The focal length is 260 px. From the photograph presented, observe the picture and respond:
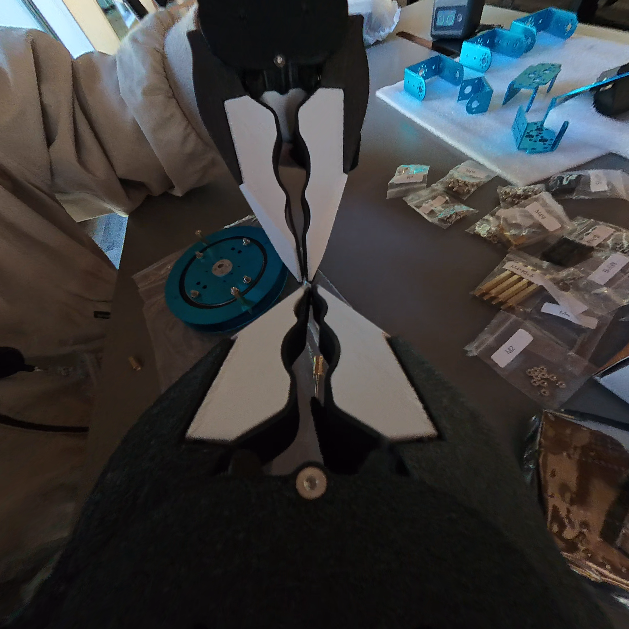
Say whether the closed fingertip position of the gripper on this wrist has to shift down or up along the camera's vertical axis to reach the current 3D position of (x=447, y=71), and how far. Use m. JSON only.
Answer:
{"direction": "up", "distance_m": 0.341}

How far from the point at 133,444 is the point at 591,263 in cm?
29.0

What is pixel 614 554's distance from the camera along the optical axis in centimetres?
11.3

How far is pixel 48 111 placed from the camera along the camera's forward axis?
0.29 m

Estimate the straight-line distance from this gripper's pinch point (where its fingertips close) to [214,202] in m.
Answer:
0.29

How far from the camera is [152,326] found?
10.54 inches

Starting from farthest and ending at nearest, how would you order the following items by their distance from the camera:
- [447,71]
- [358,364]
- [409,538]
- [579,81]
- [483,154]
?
[447,71] > [579,81] > [483,154] > [358,364] > [409,538]

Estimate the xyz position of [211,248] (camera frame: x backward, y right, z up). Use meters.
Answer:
(-0.274, -0.107, 0.069)

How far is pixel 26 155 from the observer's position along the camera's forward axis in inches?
11.35

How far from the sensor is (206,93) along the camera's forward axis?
13.6cm

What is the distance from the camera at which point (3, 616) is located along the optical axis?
0.23m

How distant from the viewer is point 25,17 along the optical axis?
2787 millimetres

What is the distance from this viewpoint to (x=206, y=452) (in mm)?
61

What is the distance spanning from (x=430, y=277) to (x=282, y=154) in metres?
0.15

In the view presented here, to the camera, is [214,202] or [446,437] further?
[214,202]

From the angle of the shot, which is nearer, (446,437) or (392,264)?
(446,437)

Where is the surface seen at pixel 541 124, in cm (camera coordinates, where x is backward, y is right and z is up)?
(-29.1, 25.0, 20.9)

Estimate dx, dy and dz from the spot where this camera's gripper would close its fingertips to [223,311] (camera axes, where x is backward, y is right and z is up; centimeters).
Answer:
(-7.2, -7.7, -1.3)

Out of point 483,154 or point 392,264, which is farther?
point 483,154

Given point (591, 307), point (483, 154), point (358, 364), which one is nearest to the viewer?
point (358, 364)

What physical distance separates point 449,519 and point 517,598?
0.01 m

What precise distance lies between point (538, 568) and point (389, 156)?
0.38 meters

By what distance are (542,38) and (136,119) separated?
1.927 feet

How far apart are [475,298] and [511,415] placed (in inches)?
3.47

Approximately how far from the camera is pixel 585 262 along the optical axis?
7.76 inches

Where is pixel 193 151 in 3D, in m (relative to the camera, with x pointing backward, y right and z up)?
(-0.312, -0.143, 0.193)

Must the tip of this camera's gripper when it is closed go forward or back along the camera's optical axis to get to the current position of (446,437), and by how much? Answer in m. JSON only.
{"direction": "back", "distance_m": 0.089}
